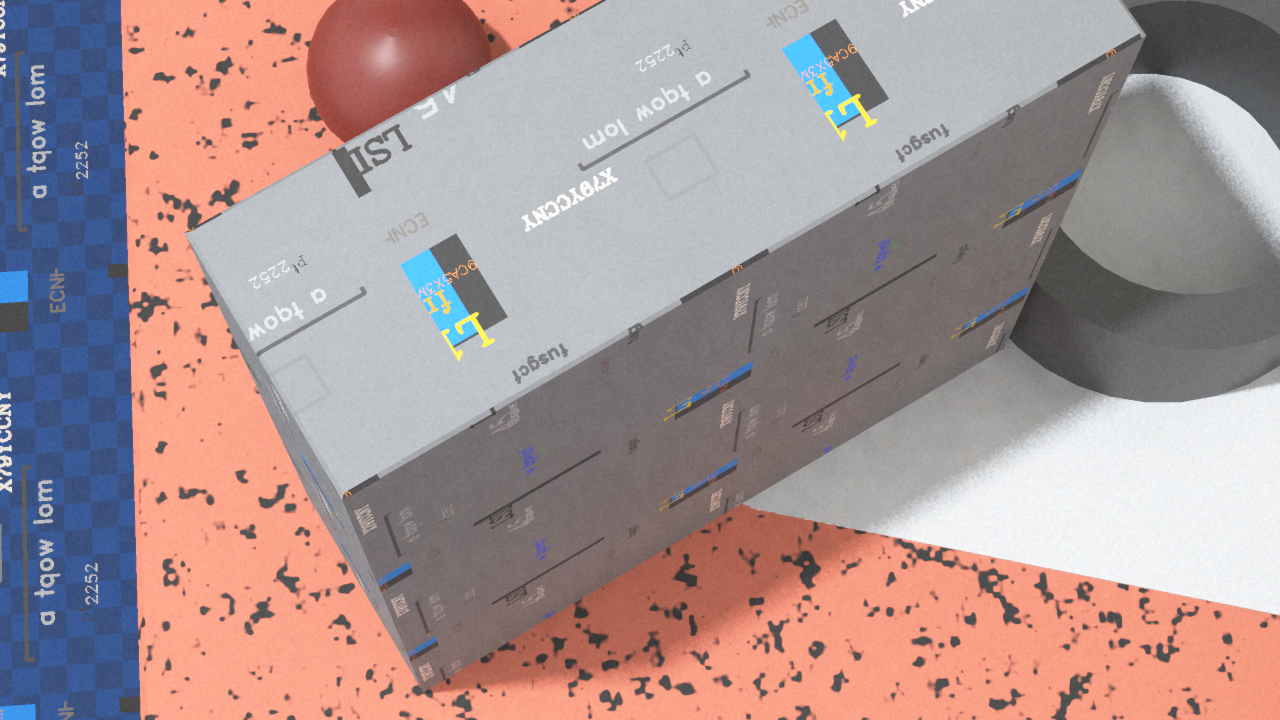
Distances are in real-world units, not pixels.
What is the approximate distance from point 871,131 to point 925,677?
8.64 inches

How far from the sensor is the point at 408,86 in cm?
69.3

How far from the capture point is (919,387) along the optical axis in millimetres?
702

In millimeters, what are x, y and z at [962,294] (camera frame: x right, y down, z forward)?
(72, -15, 633)

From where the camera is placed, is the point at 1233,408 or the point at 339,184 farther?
the point at 1233,408

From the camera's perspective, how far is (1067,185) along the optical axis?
1.952 ft

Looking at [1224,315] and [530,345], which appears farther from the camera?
[1224,315]

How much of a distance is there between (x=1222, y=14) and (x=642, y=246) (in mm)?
246

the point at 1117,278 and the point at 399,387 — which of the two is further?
the point at 1117,278

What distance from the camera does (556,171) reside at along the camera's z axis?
513 mm

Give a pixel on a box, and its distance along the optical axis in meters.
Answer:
(647, 279), 0.507 meters

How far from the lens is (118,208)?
1.73m

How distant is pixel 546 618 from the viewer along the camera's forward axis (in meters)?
0.70

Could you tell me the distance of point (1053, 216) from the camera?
61.4cm

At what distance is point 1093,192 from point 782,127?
0.23 m

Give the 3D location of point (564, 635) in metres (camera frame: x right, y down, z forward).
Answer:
(-0.019, 0.068, 0.699)

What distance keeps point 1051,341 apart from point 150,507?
229mm

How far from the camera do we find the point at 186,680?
2.283 ft
